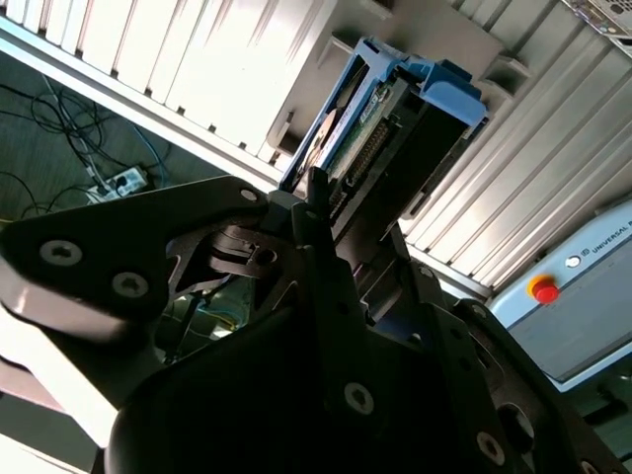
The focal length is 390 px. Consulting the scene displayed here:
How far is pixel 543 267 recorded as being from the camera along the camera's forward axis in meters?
0.503

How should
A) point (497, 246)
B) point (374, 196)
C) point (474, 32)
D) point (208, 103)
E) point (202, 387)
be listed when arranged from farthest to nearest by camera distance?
point (497, 246), point (208, 103), point (474, 32), point (374, 196), point (202, 387)

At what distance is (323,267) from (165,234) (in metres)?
0.037

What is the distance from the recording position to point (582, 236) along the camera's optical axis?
0.480 metres

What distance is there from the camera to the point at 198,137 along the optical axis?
46.6 centimetres

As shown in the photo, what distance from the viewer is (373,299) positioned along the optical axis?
0.132 meters

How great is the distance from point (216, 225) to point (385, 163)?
61 mm

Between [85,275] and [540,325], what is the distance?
0.617m

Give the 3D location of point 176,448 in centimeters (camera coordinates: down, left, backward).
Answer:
(3.0, 2.0, -5.5)

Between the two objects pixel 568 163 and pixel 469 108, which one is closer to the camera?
pixel 469 108

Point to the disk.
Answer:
(345, 137)

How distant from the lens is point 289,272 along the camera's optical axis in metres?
0.100

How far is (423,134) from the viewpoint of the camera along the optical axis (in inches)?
4.82

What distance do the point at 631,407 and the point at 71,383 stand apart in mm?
2553

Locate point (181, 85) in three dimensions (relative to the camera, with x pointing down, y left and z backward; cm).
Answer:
(-16.8, 15.0, -43.6)

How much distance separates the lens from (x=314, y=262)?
96mm

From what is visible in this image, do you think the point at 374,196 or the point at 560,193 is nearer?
the point at 374,196

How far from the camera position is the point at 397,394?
0.078m
